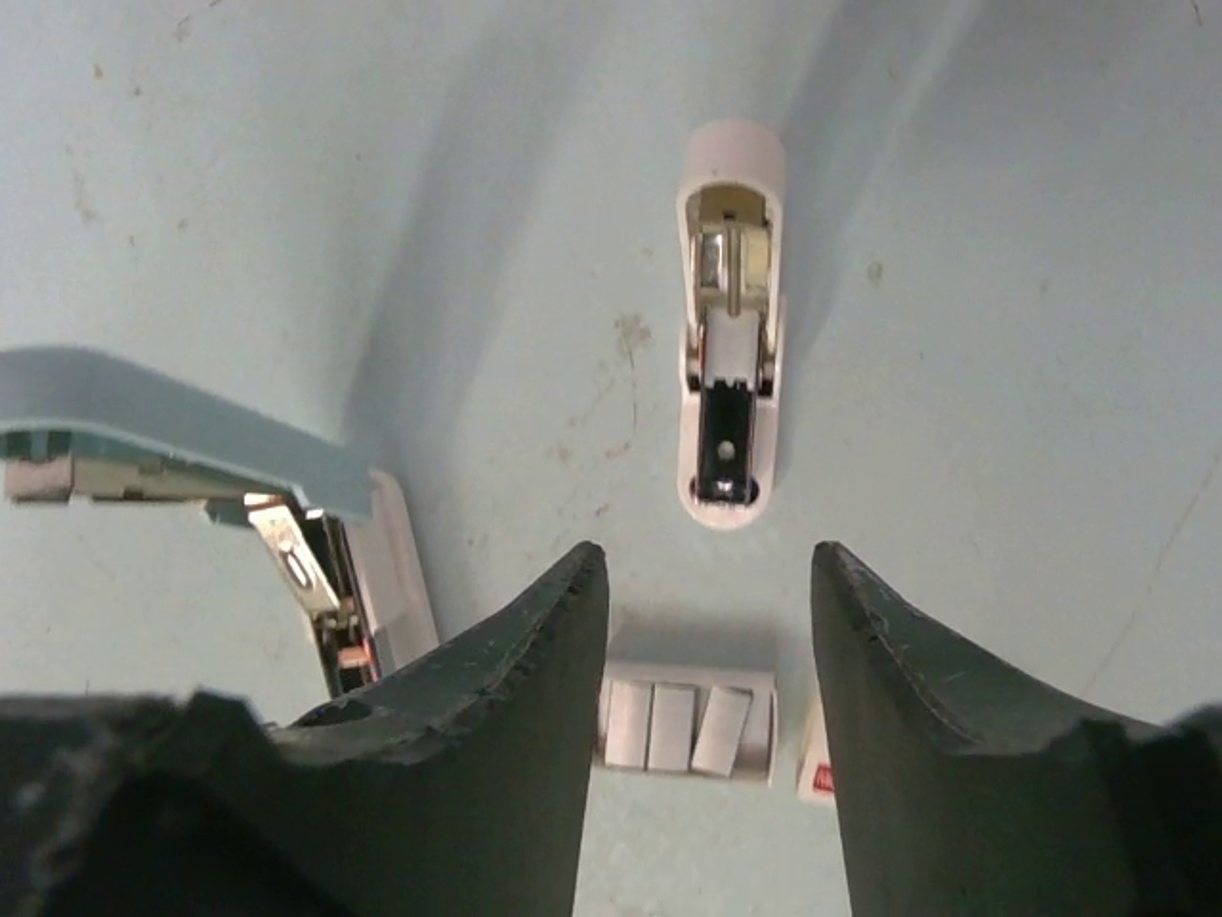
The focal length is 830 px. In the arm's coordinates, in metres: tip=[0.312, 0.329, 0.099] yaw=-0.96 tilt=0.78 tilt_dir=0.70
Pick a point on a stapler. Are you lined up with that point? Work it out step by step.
Stapler: pixel (142, 430)
Going straight down, the gripper lands at: (734, 493)
Offset right in the picture ≈ -0.103 m
Offset up in the picture ≈ 0.023 m
Picture right, in the arm's axes = (cos(yaw), sin(yaw)) = (cos(-0.96), sin(-0.96)) = (0.574, -0.819)
Picture up, in the arm's axes = (-sin(yaw), cos(yaw)) = (0.819, 0.574)
Move = offset right · picture right + offset up · picture up = -0.103 · (0.574, -0.819) + 0.023 · (0.819, 0.574) = (-0.040, 0.098) m
New position = tip + move = (0.312, 0.329) + (-0.040, 0.098) = (0.272, 0.427) m
Length of the move = √((-0.040)² + 0.098²) = 0.106 m
Lined up (within 0.02 m)? 0.106 ≥ 0.02, so no
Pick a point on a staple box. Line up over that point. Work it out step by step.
Staple box: pixel (686, 723)
Going straight down, the gripper lands at: (734, 493)
Offset right in the picture ≈ -0.015 m
Offset up in the picture ≈ -0.069 m
Picture right, in the arm's axes = (cos(yaw), sin(yaw)) = (cos(-0.96), sin(-0.96)) = (0.574, -0.819)
Picture up, in the arm's axes = (-sin(yaw), cos(yaw)) = (0.819, 0.574)
Move = offset right · picture right + offset up · picture up = -0.015 · (0.574, -0.819) + (-0.069) · (0.819, 0.574) = (-0.065, -0.027) m
New position = tip + move = (0.312, 0.329) + (-0.065, -0.027) = (0.247, 0.302) m
Length of the move = √((-0.065)² + (-0.027)²) = 0.070 m
Lined up before the move (within 0.02 m)? 0.070 ≥ 0.02, so no
